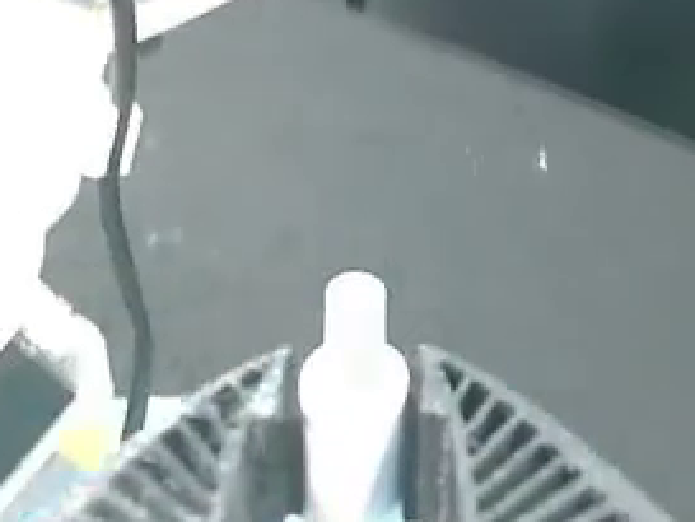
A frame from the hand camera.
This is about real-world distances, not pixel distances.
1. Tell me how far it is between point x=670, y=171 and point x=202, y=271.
21.3 centimeters.
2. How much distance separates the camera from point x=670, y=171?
50.9 centimeters.
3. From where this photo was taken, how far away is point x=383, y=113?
54.6 centimeters.
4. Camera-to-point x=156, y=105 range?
56.3 centimeters.
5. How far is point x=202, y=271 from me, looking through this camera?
49.2 centimeters.
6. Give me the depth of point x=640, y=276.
47.4 centimeters.
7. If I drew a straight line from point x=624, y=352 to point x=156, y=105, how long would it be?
25.7 centimeters.
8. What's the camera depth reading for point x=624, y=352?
44.9 centimeters.
